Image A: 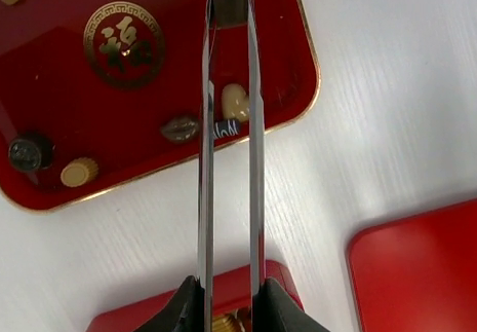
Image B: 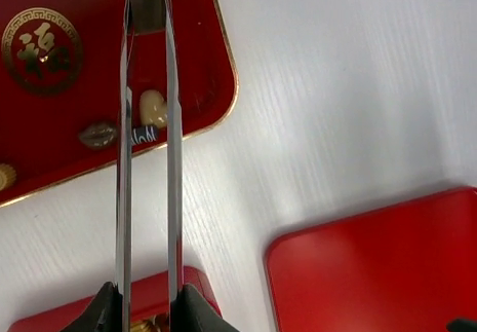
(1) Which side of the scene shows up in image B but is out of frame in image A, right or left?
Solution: right
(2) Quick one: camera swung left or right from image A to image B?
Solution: right
